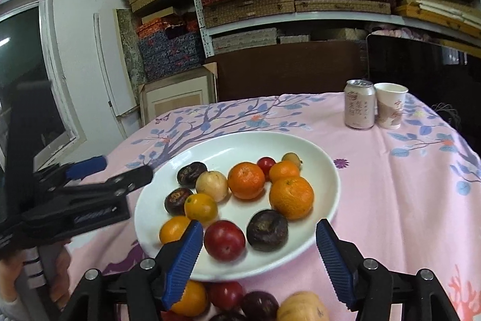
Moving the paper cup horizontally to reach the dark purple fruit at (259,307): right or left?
Left
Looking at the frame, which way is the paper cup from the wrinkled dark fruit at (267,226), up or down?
Up
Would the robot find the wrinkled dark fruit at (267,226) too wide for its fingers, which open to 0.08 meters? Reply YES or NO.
NO
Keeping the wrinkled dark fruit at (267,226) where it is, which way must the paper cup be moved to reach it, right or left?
Left
